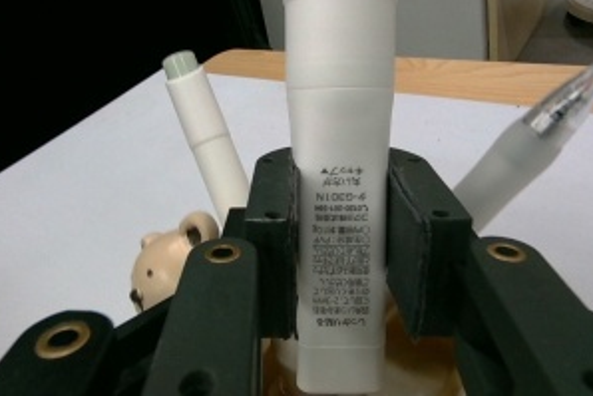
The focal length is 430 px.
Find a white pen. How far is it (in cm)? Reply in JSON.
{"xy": [524, 152], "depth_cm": 8.7}
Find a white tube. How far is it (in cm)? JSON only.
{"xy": [339, 6], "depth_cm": 8.2}
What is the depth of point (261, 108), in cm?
37.4
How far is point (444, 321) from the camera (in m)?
0.074
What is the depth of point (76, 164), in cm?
38.8
